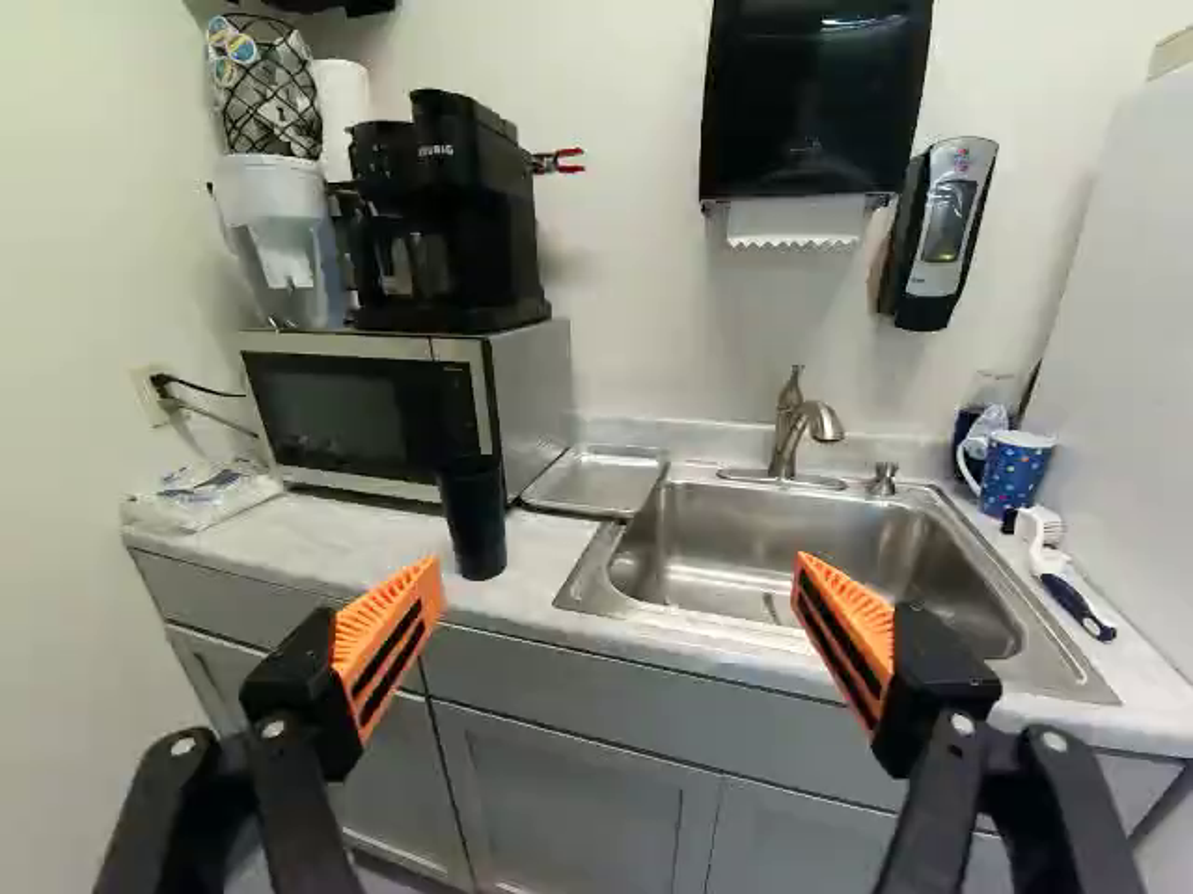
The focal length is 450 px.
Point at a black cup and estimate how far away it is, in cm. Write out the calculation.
Position in the image: (476, 526)
Opposite edges: (448, 522), (505, 515)
Span in the image = √((505 - 448)² + (522 - 515)²) = 57 px
Actual span ≈ 7.7 cm
Distance from the camera = focal length × actual span / span in the image = 450 × 7.7 / 57 = 60.8 cm
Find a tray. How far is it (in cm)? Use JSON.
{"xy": [597, 483], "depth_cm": 94.2}
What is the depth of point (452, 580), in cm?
64.9
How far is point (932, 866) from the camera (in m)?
0.08
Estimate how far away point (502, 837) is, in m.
0.81
